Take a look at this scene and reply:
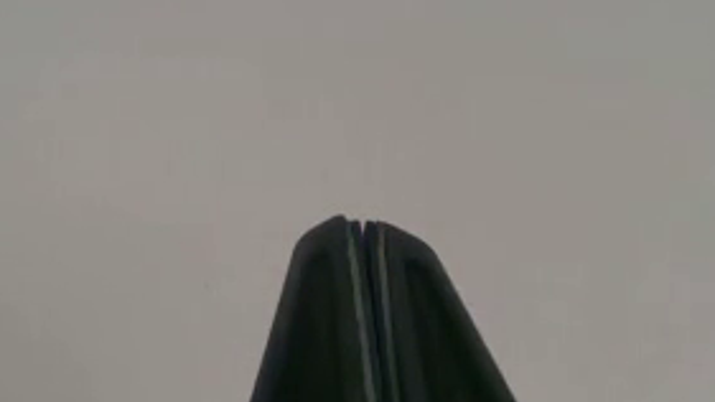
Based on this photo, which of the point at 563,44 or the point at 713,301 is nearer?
the point at 713,301

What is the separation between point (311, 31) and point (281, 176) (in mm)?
130

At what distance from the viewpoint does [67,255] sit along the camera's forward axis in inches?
15.42

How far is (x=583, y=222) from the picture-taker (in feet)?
1.459

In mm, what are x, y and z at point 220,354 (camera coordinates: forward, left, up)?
(367, 62, -69)

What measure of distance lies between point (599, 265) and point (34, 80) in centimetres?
32.7

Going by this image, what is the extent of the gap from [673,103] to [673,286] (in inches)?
5.75

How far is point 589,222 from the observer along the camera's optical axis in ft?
1.460

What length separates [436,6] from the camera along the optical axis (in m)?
0.565

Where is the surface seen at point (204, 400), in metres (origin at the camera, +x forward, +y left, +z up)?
(0.350, 0.066, -0.086)

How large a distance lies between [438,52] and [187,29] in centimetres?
15.7

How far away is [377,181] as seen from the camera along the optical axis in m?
0.448

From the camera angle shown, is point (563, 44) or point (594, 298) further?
point (563, 44)

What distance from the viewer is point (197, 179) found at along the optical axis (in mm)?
435

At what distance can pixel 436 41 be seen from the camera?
53.9 cm

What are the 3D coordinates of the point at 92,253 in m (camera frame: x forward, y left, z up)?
(0.395, 0.129, -0.025)

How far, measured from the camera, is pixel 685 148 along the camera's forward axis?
49.3 cm

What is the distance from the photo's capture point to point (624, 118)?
0.506 meters

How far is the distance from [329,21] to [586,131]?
17.4 cm

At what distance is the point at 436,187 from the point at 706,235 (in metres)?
0.142
